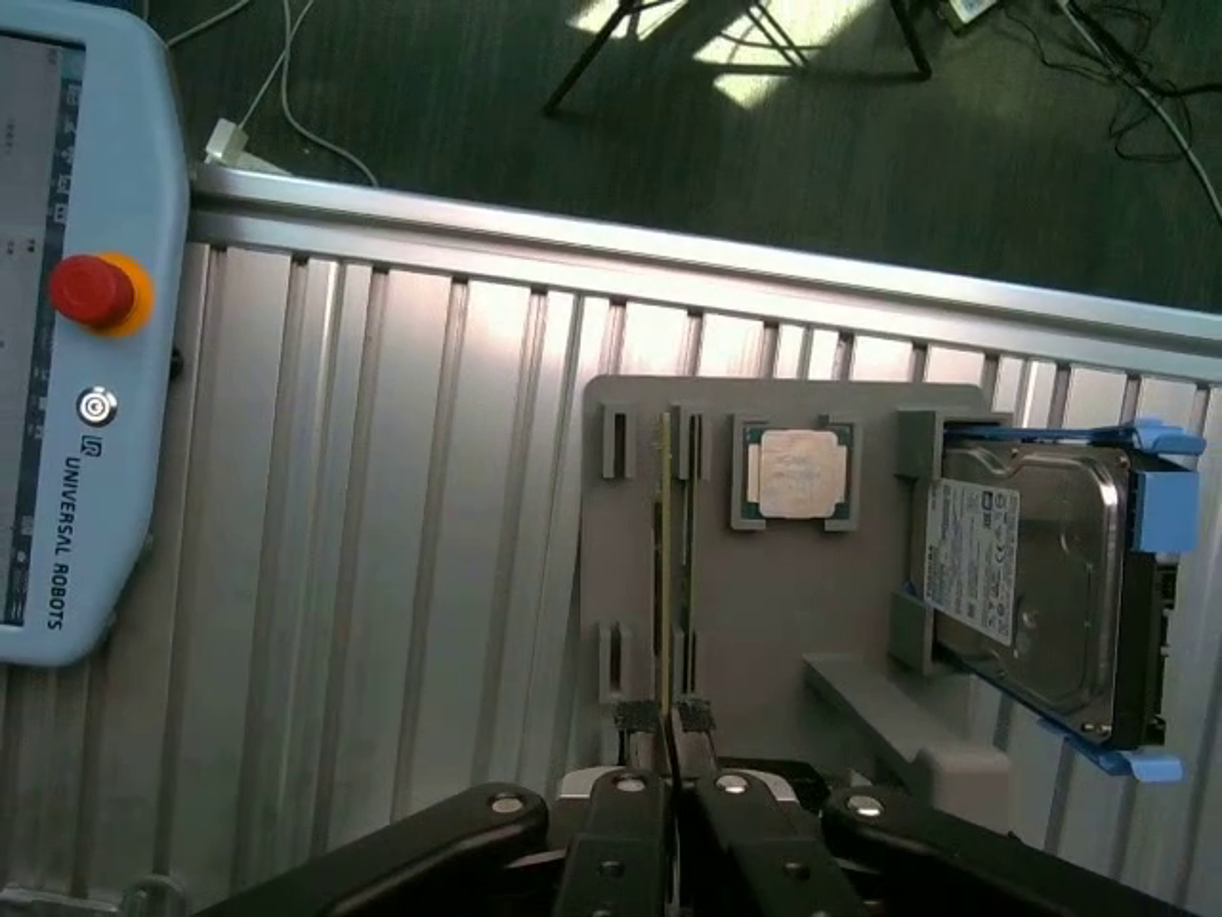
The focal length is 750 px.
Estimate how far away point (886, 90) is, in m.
1.212
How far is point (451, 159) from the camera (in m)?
1.177
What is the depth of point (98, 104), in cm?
32.9
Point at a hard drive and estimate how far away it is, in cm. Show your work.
Position in the image: (1051, 602)
Edge pixels: (1037, 711), (1059, 443)
Apparent size = √((1059 − 1037)² + (711 − 443)²) = 269 px
Real size ≈ 10.1 cm
Distance = focal length × real size ÷ apparent size = 750 × 10.1 ÷ 269 = 28.2 cm
